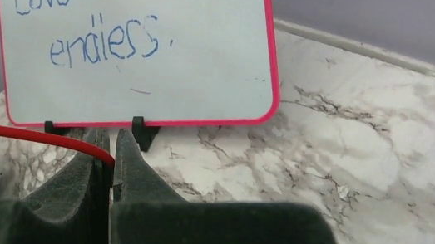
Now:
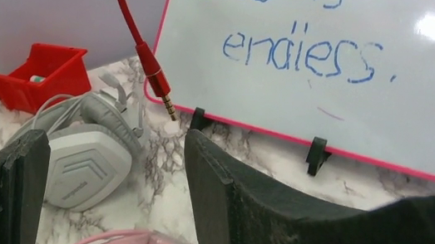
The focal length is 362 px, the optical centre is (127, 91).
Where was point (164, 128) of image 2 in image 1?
[31, 148]
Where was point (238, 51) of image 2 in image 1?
[61, 57]
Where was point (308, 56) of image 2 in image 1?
[110, 43]
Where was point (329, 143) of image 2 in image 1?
[147, 118]
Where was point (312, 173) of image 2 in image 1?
[144, 149]
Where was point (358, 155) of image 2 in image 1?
[169, 121]
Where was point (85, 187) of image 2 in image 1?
out of view
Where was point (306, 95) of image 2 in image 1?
[118, 80]
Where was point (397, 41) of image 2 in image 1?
[164, 8]
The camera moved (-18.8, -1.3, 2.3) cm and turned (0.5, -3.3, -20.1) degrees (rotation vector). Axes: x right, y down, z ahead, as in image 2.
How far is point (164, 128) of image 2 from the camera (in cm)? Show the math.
Match in image 1: (31, 148)
Lens distortion: small
Corrected for the turn = (31, 148) rotated by (-0.5, 3.3, 20.1) degrees = (39, 118)
Parallax in x = 39 - 164 = -125 px
Pixels from centre = 39 - 127 = -88 px
Depth = (focal length * move right - pixels from centre * move ahead) / parallax = (362 * (-18.8) - (-88) * 2.3) / (-125) = (-6805.6 - (-202.4)) / (-125) = -6603.2 / (-125) = 52.8 cm
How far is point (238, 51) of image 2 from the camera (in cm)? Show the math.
Match in image 1: (61, 57)
Lens distortion: small
Corrected for the turn = (61, 57) rotated by (-0.5, 3.3, 20.1) degrees = (97, 44)
Parallax in x = 97 - 238 = -141 px
Pixels from centre = 97 - 127 = -30 px
Depth = (focal length * move right - pixels from centre * move ahead) / parallax = (362 * (-18.8) - (-30) * 2.3) / (-141) = (-6805.6 - (-69)) / (-141) = -6736.6 / (-141) = 47.8 cm
